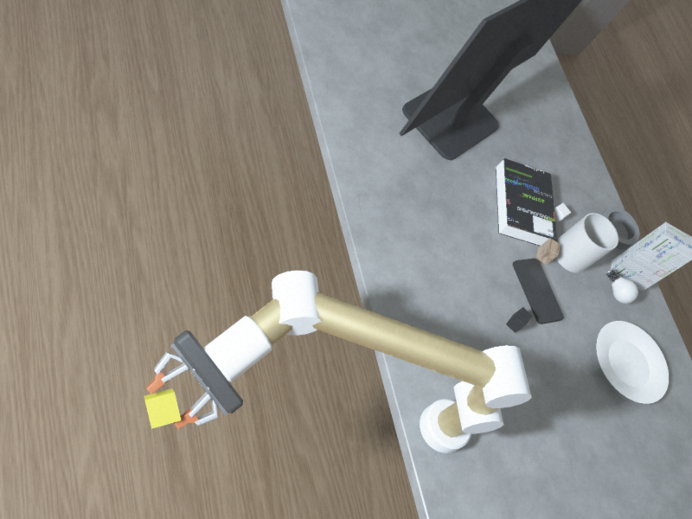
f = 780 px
[request] Depth of the phone at (538,291) from the viewer? I need it in metres. Digits only.
[reply] 1.66
[request] the camera and the spot at pixel (477,16) less than 4.9 meters apart? Answer yes or no.
[reply] Yes
[request] Distance of the cube at (560,212) from the lens? I need it in metres. Digits only.
[reply] 1.78
[request] What is the depth value of the plate at (632,362)? I need it in metres. Digits only.
[reply] 1.68
[request] Please verify whether the lens is less than 0.8 meters from the block at (547,251). Answer yes or no.
[reply] No
[request] camera to the spot at pixel (450,332) distance pls
I need it in metres. Digits only.
[reply] 1.53
[request] Range to the spot at pixel (479,470)? I need it in metres. Digits only.
[reply] 1.41
